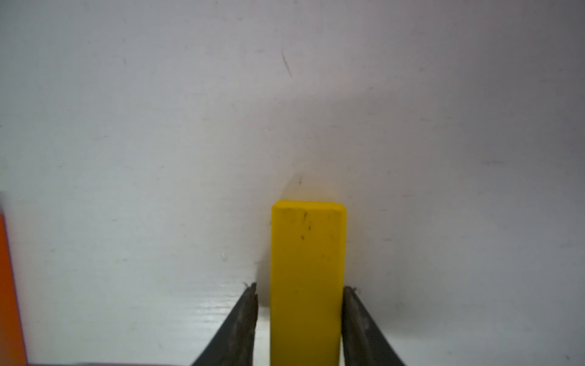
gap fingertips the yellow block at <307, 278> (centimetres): 2.1
